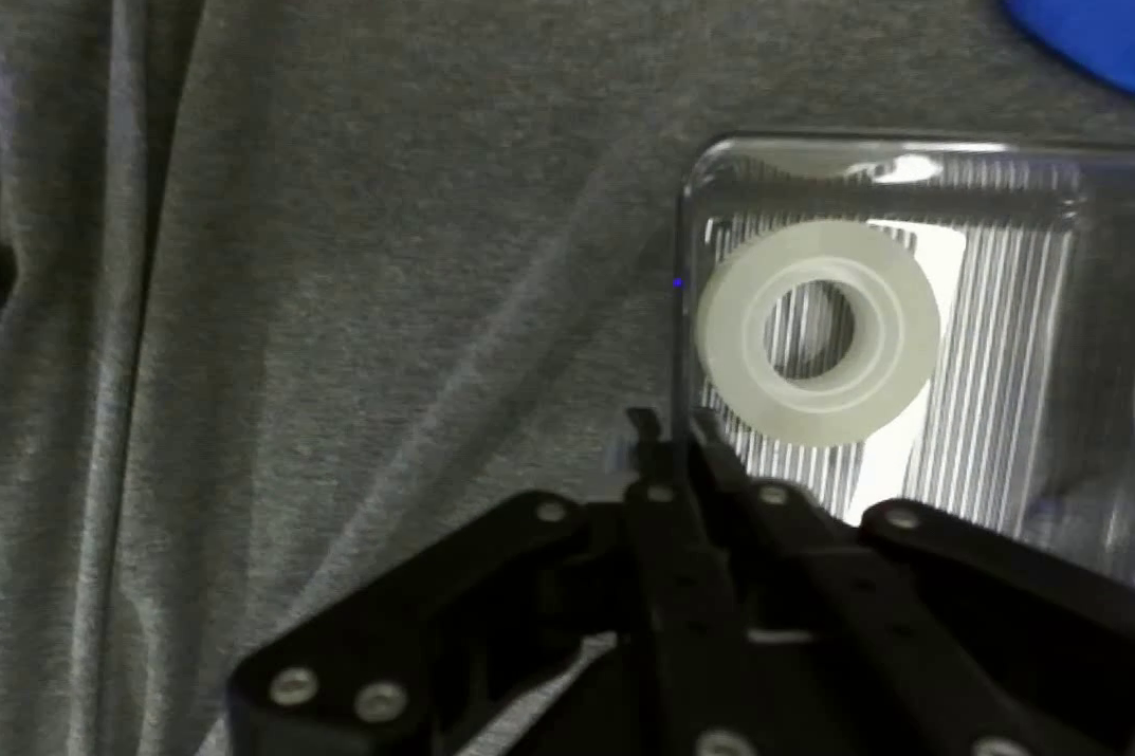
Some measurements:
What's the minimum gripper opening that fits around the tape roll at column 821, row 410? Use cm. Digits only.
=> 5.8
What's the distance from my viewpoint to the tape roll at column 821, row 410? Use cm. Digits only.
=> 20.0
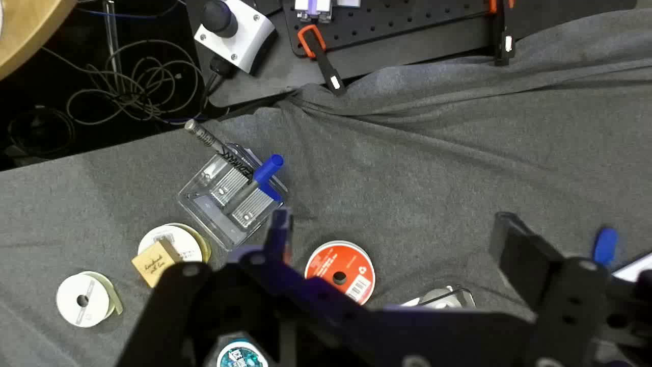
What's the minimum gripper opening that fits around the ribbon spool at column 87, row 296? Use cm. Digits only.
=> 9.6
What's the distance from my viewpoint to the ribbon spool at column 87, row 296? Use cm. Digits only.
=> 59.6
